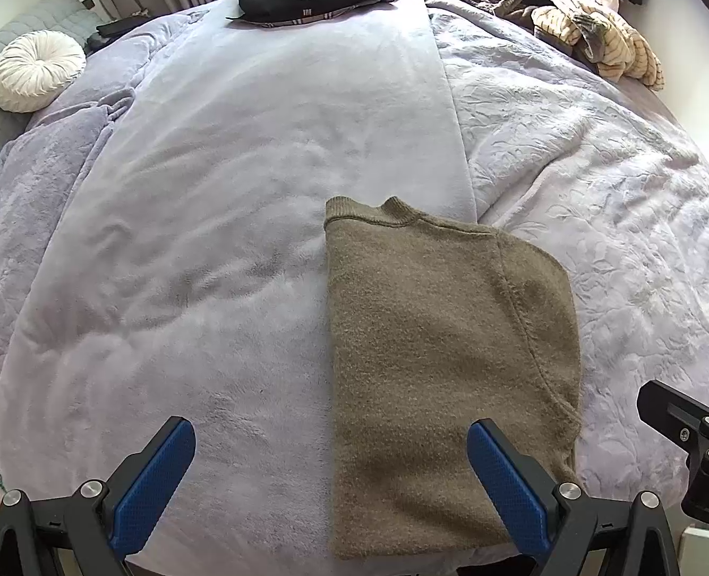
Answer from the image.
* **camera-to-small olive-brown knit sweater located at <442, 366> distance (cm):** 23
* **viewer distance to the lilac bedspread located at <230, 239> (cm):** 32
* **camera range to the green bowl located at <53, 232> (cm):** Not in view.
